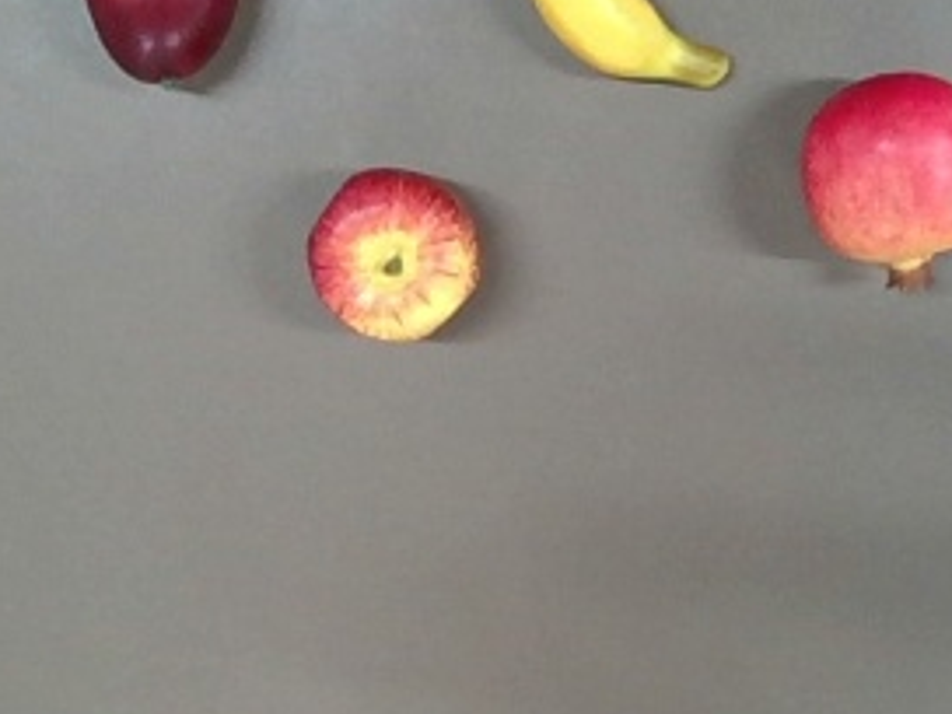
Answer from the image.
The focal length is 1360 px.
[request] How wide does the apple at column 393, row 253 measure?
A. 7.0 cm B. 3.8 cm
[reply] A. 7.0 cm
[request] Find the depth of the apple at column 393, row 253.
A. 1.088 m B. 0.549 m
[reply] B. 0.549 m
